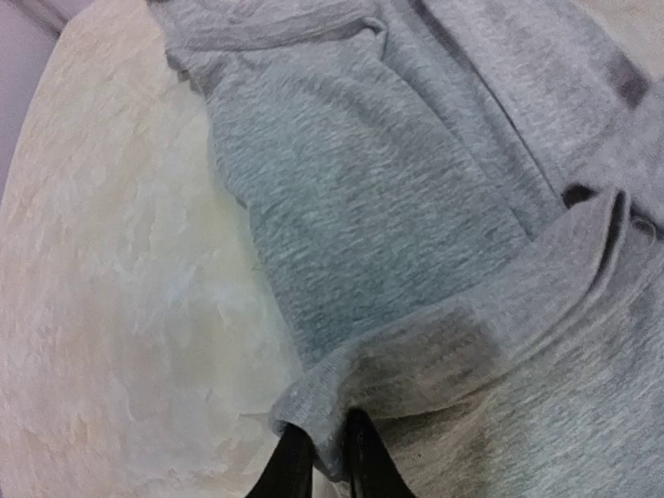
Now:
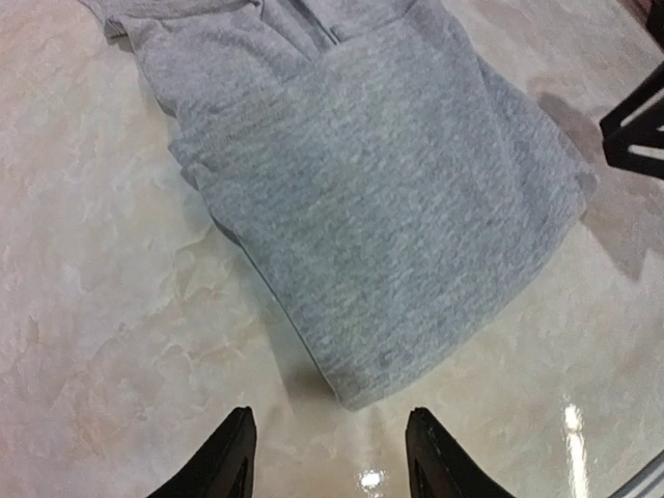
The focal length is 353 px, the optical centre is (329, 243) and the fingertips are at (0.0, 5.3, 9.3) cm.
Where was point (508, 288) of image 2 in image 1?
out of view
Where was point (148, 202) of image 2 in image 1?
[209, 337]
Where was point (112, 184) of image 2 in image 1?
[167, 295]
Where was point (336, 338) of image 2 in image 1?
out of view
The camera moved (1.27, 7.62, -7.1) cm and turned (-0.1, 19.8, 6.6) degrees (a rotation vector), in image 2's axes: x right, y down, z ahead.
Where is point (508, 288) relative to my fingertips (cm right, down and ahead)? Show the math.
Match in image 1: out of view, so can't triangulate
Depth: about 17.2 cm
Right of the camera: about 9.6 cm
Down from the camera: about 2.4 cm
From the fingertips = (right, down, depth) - fingertips = (9.6, 2.4, 17.2) - (0.0, 5.3, 9.3) = (9.6, -2.9, 7.9) cm
Is that point where the fingertips would close? no
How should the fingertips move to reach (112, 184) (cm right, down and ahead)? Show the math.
Match in image 1: (167, 295)
Lens distortion: too large to triangulate
Depth: about 19.6 cm
Right of the camera: about -14.0 cm
Down from the camera: about -3.8 cm
From the fingertips = (right, down, depth) - fingertips = (-14.0, -3.8, 19.6) - (0.0, 5.3, 9.3) = (-14.0, -9.1, 10.3) cm
Is that point where the fingertips would close? no
